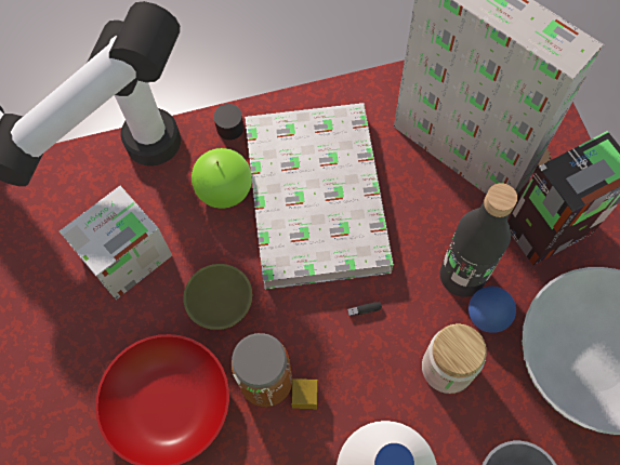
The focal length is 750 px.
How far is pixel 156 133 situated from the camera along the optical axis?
994mm

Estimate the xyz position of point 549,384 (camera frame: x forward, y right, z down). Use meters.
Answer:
(0.890, 0.285, 0.181)

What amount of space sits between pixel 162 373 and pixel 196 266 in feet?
0.474

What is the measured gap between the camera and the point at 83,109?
839 mm

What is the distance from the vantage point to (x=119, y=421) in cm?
88.5

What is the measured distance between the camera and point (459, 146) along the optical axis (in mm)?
967

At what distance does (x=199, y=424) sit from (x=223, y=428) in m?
0.029

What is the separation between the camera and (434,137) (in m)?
0.995

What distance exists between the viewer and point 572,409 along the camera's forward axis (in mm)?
874

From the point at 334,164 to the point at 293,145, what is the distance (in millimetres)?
62

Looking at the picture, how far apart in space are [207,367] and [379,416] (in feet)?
0.705

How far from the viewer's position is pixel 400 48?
2.111 m

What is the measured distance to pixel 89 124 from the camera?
202.9 centimetres

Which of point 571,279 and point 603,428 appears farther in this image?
point 571,279

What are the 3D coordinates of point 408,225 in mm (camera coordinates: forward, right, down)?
(993, 130, -9)

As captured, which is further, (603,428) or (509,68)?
(603,428)

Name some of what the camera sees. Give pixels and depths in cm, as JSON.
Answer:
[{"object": "block", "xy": [304, 394], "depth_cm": 87.8}, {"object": "box", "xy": [117, 241], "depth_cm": 89.2}, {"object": "ball", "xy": [492, 309], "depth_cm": 88.8}, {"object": "cylinder", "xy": [228, 121], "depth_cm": 102.3}]
